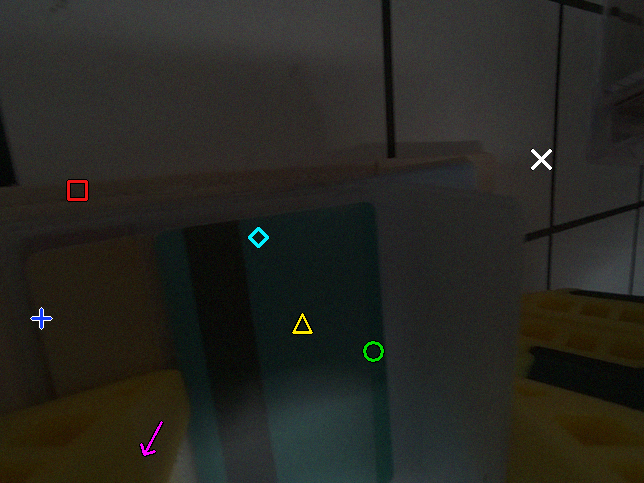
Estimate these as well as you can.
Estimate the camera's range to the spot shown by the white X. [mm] 174 mm
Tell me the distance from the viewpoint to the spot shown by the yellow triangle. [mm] 104 mm
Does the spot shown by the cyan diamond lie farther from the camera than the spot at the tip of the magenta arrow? yes
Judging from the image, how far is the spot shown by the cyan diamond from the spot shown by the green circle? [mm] 50 mm
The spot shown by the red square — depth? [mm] 81 mm
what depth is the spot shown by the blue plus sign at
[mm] 79 mm
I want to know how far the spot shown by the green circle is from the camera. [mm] 118 mm
